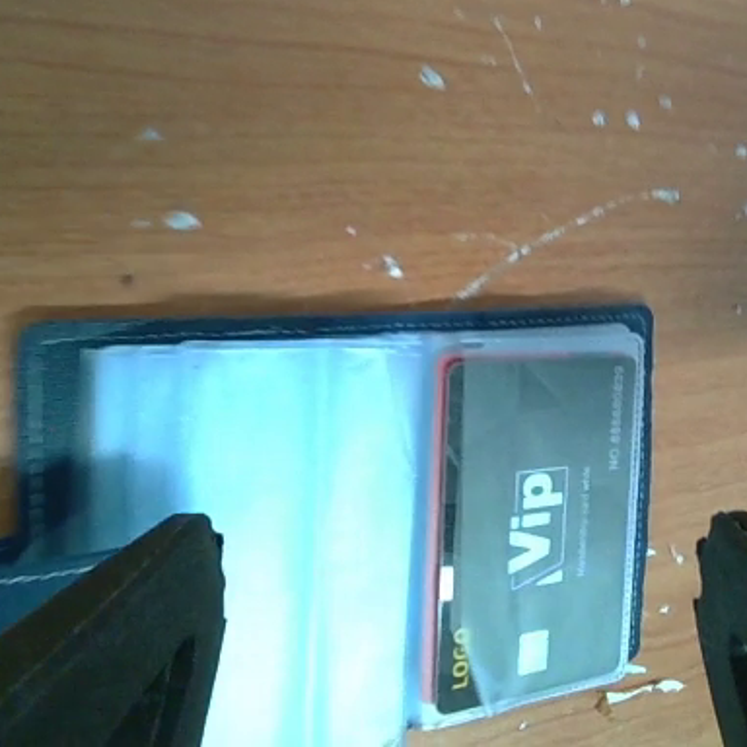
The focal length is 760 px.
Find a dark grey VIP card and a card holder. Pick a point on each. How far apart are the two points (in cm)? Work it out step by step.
Dark grey VIP card: pixel (541, 426), depth ≈ 18.7 cm
Card holder: pixel (378, 463), depth ≈ 17.1 cm
Difference in the image plane ≈ 3.9 cm
Depth difference = 18.7 - 17.1 = 1.6 cm
Distance = √(difference in the image plane² + depth difference²) = √(3.9² + 1.6²) = 4.2 cm
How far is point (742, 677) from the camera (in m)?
0.09
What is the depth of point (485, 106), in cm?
19.1
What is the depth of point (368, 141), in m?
0.18
